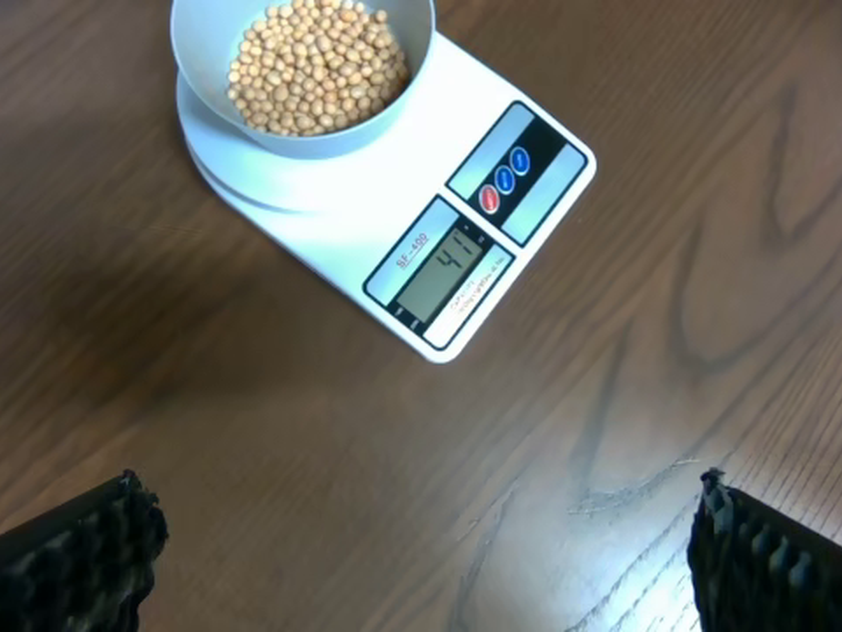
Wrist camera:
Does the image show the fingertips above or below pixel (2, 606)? Above.
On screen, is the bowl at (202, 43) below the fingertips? No.
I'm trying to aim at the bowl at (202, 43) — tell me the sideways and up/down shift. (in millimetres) 110 mm left, 71 mm up.
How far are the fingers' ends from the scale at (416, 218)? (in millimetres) 230 mm.
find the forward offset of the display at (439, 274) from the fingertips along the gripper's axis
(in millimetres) 214 mm.
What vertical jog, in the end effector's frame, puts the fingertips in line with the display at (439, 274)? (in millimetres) 42 mm down.
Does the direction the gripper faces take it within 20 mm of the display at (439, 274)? No.
